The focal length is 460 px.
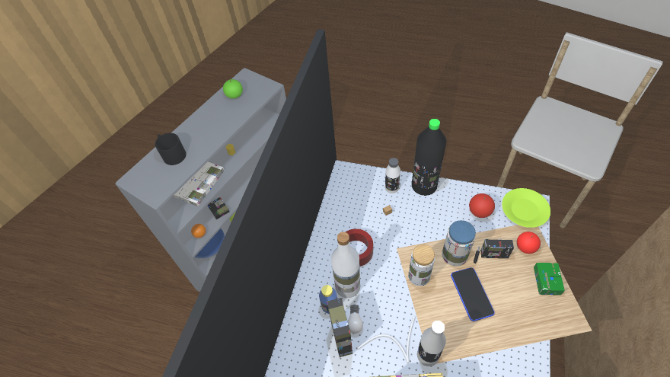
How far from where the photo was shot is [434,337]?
109.5cm

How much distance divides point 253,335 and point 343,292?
0.329 meters

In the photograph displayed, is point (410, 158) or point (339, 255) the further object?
point (410, 158)

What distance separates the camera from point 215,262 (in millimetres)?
858

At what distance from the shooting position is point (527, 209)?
1.504m

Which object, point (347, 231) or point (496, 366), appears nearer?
point (496, 366)

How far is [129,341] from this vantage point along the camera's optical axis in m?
2.304

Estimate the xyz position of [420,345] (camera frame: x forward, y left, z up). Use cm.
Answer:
(117.9, -21.9, -40.0)

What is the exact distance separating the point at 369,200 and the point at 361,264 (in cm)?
24.5

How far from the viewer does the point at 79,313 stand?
2.407 meters

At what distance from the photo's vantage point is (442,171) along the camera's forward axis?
278.8cm

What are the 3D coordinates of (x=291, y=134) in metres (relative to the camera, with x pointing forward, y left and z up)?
(1.121, 0.104, 0.131)

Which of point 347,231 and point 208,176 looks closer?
point 347,231

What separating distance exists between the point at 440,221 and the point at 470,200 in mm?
117

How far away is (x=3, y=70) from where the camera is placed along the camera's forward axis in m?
2.387

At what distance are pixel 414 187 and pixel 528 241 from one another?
1.288 ft

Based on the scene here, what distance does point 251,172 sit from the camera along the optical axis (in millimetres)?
2139

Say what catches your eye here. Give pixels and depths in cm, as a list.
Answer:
- jar (421, 265): 126.9 cm
- box (340, 327): 114.0 cm
